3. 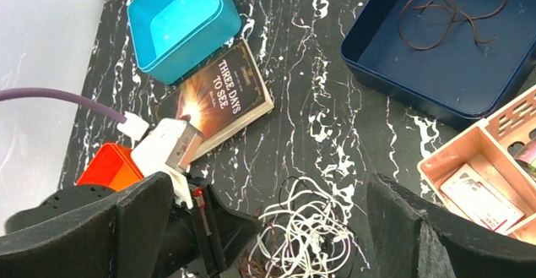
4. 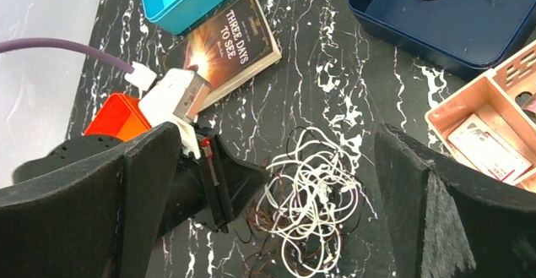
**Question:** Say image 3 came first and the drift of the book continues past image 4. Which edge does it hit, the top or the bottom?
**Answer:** the top

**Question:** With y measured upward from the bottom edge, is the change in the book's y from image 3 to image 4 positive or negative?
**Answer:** positive

